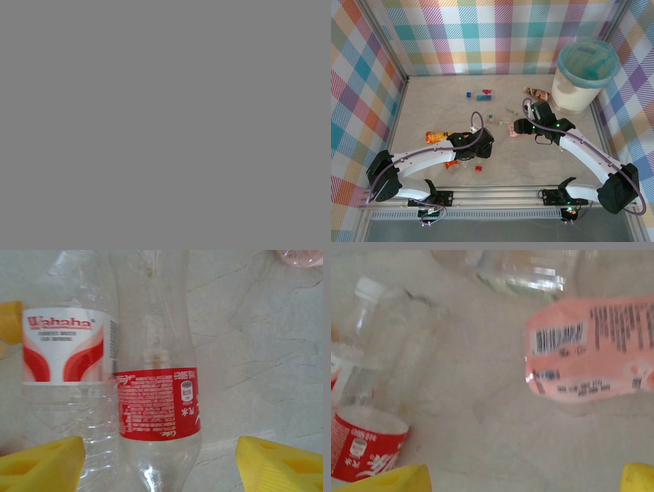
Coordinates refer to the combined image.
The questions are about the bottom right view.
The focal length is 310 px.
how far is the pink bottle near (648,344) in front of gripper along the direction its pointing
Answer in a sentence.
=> Looking down the gripper's axis, the fingertips are behind the pink bottle near (648,344) by 9.0 centimetres.
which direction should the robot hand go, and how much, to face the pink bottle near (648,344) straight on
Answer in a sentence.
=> The sideways and vertical offset from the gripper's axis to the pink bottle near (648,344) is 6.9 centimetres right and 0.8 centimetres up.
